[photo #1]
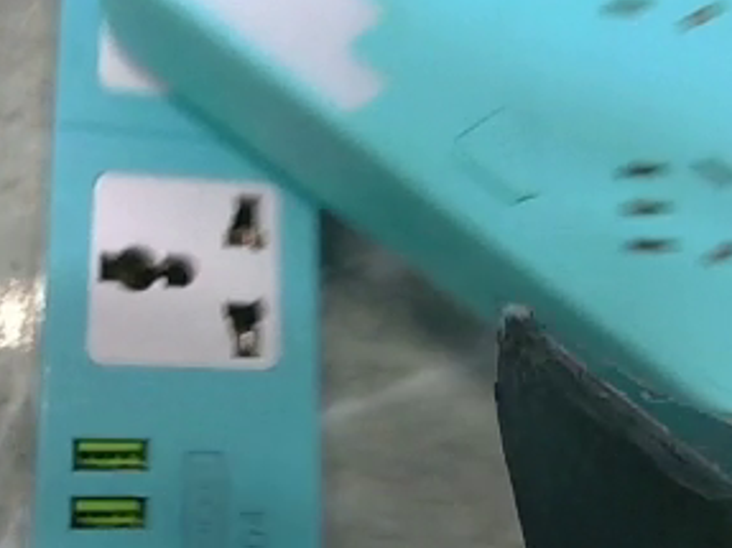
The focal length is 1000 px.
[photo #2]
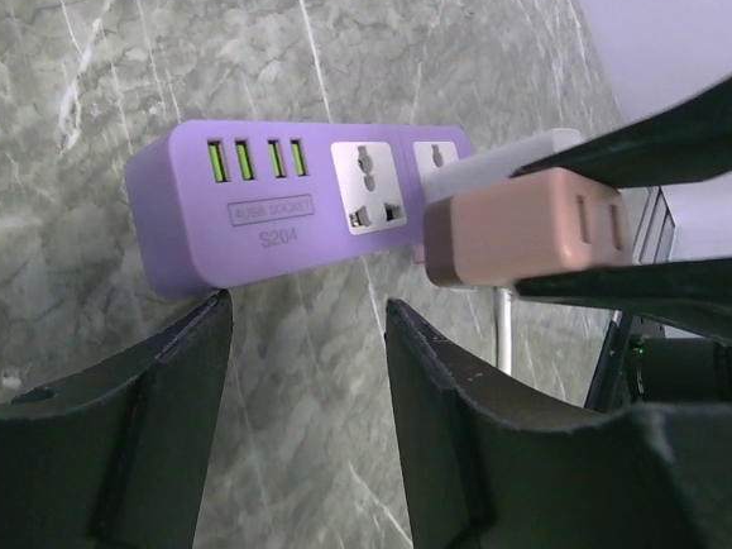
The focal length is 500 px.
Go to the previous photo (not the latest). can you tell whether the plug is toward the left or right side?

left

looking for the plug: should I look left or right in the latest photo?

right

